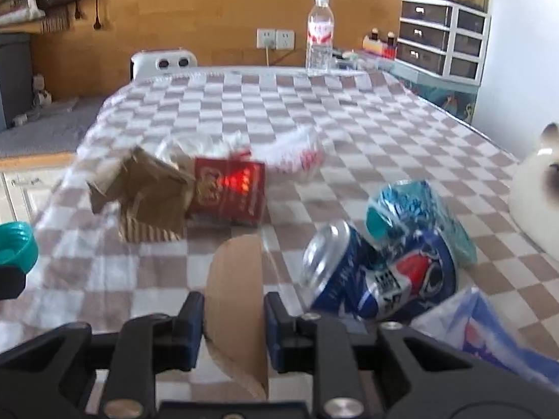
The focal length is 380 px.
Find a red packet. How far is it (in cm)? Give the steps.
Pixel: (229, 187)
Opposite edges: (225, 219), (232, 159)
Apparent size = sqrt((232 - 225)^2 + (219 - 159)^2) = 60 px
Real size ≈ 5.4 cm
Depth = focal length * real size / apparent size = 380 * 5.4 / 60 = 34.2 cm
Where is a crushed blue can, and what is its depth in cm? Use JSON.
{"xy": [344, 273], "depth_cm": 21.1}
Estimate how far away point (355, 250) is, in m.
0.219
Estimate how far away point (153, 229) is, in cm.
30.6
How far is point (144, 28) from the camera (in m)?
1.444
